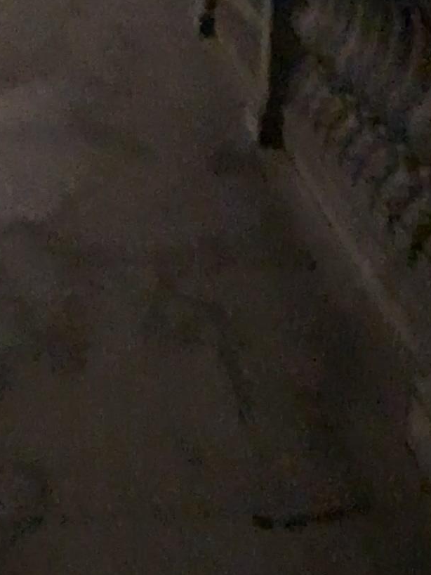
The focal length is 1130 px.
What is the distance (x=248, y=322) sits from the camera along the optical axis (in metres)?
3.27

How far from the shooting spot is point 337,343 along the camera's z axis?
3.12 metres

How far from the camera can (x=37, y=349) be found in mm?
3095

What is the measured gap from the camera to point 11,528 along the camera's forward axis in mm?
2271

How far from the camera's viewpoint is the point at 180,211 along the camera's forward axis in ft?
13.9

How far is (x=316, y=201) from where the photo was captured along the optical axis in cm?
409

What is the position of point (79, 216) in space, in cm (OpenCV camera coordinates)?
(-50, -26, 416)

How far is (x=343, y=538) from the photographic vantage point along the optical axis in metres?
2.24

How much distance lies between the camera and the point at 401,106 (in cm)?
340

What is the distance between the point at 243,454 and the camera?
8.42 feet
